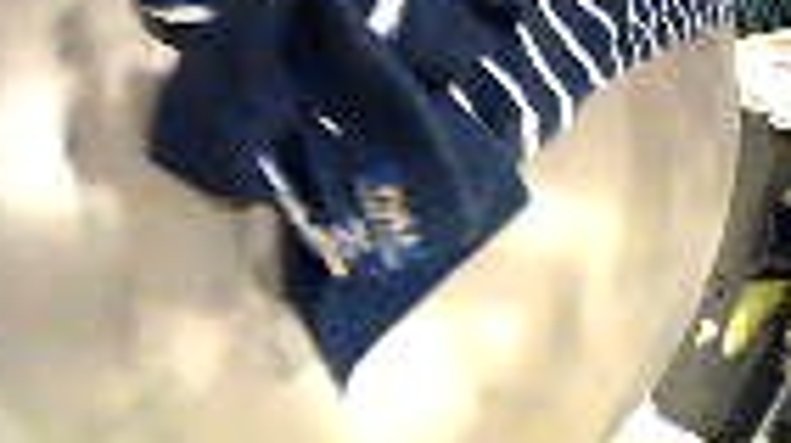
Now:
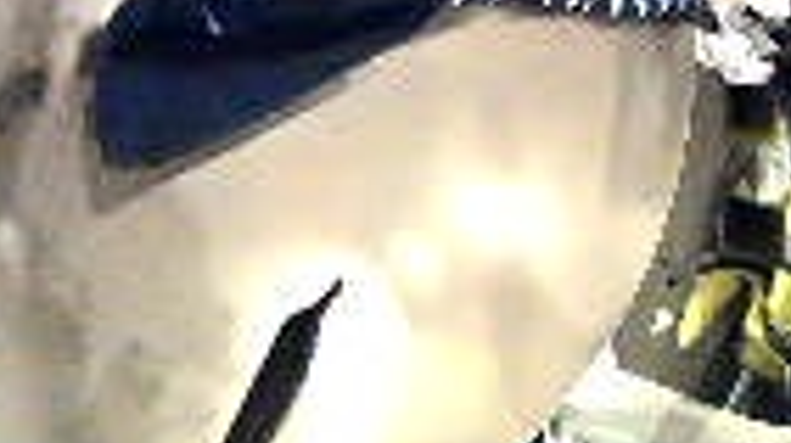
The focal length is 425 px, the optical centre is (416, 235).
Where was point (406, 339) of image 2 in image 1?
[490, 424]
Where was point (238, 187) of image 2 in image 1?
[384, 347]
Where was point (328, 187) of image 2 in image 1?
[443, 336]
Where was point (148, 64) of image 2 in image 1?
[337, 302]
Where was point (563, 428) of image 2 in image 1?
out of view
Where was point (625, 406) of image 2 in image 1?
out of view
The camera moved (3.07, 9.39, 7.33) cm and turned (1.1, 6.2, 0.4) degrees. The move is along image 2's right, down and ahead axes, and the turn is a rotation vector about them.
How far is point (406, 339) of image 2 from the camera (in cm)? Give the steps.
Match in image 1: (490, 424)
Lens distortion: too large to triangulate
Depth by eye: about 24.2 cm
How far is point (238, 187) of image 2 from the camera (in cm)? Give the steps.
Match in image 1: (384, 347)
Lens distortion: too large to triangulate
Depth by eye: about 17.5 cm
